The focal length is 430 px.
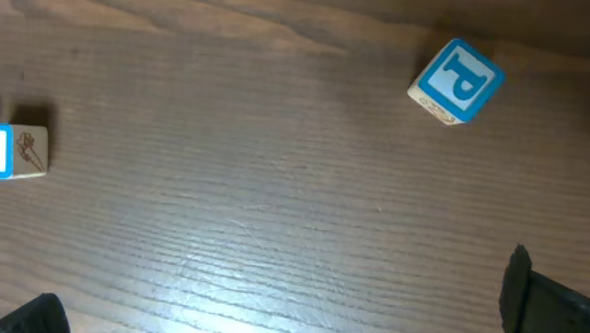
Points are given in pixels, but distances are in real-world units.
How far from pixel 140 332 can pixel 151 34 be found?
0.179m

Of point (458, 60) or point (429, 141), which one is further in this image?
point (429, 141)

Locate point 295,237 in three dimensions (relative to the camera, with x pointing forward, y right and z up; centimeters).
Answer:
(24.7, 0.0, -4.0)

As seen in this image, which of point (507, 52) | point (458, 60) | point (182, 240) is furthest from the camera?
point (182, 240)

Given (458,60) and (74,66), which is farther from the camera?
(74,66)

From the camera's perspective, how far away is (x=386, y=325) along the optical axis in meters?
0.245

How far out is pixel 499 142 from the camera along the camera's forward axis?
235mm

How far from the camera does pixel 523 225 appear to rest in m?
0.236

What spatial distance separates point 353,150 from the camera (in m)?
0.242

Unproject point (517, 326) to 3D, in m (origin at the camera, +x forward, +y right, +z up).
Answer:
(0.092, 0.046, -0.033)

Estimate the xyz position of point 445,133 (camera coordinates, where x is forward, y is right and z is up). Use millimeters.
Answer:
(237, 81, 18)

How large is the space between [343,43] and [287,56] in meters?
0.032

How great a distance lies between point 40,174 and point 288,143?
153 millimetres

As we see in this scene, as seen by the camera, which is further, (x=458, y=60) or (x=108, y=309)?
(x=108, y=309)

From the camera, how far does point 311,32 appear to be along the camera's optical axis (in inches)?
9.50

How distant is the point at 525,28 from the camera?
231mm

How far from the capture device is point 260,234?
249 mm

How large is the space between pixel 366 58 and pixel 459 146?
0.069m

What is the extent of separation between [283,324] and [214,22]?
0.584 feet

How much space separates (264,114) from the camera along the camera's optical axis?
24.6cm

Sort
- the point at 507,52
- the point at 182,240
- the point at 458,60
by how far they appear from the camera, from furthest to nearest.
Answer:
the point at 182,240 → the point at 507,52 → the point at 458,60

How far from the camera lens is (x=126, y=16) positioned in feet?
0.823

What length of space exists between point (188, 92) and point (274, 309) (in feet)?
0.442
